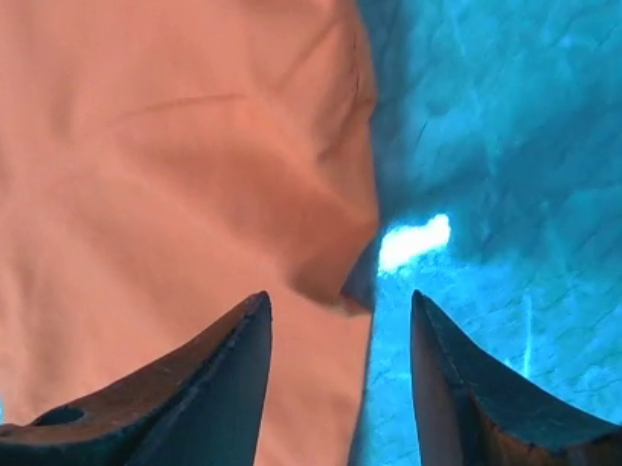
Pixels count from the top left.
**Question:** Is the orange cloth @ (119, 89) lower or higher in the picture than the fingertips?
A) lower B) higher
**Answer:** B)

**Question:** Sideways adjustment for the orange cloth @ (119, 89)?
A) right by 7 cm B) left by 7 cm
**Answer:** B)

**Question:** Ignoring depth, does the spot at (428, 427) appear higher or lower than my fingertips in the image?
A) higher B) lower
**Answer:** B)

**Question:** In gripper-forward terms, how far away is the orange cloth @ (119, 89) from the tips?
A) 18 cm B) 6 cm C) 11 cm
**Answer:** B)

